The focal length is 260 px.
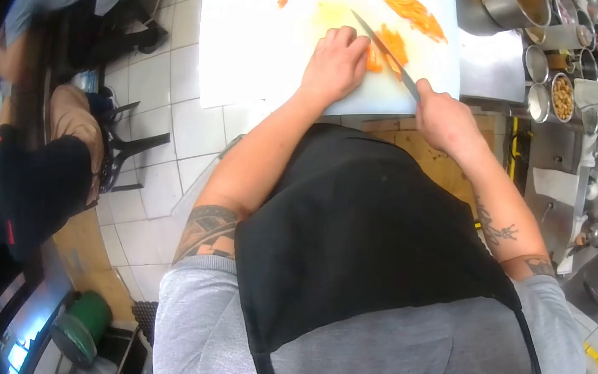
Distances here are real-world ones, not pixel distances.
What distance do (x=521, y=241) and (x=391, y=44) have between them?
40.9cm

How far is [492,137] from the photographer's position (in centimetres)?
138.6

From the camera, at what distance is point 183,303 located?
19.0cm

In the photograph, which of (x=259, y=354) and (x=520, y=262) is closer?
(x=259, y=354)

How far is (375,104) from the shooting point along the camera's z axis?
1.503 ft

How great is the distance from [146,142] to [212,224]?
1.28 meters

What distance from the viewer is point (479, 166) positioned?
291mm

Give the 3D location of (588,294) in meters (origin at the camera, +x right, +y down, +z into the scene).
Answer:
(1.279, 0.497, 0.529)

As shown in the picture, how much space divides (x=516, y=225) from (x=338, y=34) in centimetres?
40.5

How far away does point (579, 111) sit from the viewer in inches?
18.98

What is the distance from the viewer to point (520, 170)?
1.19 m

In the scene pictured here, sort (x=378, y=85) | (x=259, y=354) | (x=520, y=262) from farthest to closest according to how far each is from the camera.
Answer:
1. (x=378, y=85)
2. (x=520, y=262)
3. (x=259, y=354)

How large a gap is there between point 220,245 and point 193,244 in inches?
1.21

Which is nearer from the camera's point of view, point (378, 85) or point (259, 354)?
point (259, 354)

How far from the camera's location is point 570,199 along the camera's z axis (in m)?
0.70

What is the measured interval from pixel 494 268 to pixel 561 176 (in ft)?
3.88

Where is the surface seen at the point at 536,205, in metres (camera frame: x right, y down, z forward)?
(1.234, 0.081, 0.945)

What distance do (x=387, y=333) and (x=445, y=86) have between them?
0.49 meters

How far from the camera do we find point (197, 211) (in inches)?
10.82

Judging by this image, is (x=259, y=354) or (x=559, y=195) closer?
(x=259, y=354)

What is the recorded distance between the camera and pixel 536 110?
506mm

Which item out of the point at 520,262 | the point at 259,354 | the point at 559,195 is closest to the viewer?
the point at 259,354

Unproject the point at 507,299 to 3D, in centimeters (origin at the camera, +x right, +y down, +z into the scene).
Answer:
(17.4, 9.8, 15.3)
